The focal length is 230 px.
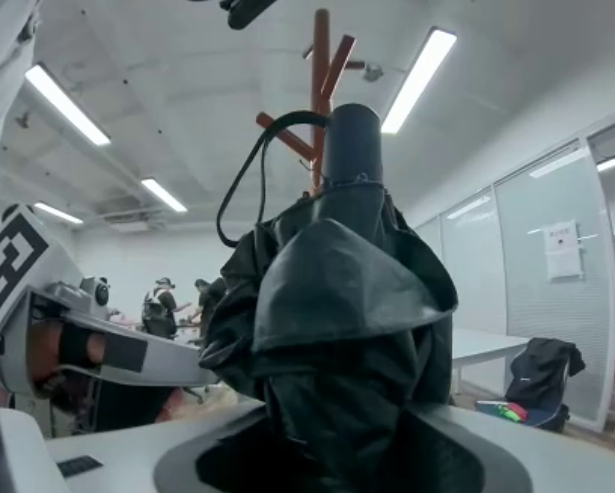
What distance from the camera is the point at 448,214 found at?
10.105ft

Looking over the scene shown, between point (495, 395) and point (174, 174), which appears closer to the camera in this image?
point (495, 395)

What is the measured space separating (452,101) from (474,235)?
1831 mm

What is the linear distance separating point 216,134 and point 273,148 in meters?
0.995

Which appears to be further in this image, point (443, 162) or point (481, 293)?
point (443, 162)

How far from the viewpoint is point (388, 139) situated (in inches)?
137.21

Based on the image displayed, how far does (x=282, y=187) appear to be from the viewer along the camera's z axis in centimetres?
531.0

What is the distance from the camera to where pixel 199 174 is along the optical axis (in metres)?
4.538

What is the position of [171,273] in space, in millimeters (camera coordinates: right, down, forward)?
(-3232, 549, 5037)

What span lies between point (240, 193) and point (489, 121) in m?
4.846

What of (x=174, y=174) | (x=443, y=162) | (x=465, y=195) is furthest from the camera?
(x=174, y=174)

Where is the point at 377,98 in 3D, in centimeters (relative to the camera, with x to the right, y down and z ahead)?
(92.2, -212.6, 292.7)

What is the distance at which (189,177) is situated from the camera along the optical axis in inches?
180.74

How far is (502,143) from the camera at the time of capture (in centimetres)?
204.7

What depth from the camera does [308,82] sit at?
110.33 inches

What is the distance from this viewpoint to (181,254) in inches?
205.07

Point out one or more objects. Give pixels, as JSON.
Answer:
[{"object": "umbrella", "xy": [336, 323]}]

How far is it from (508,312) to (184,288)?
19.655ft
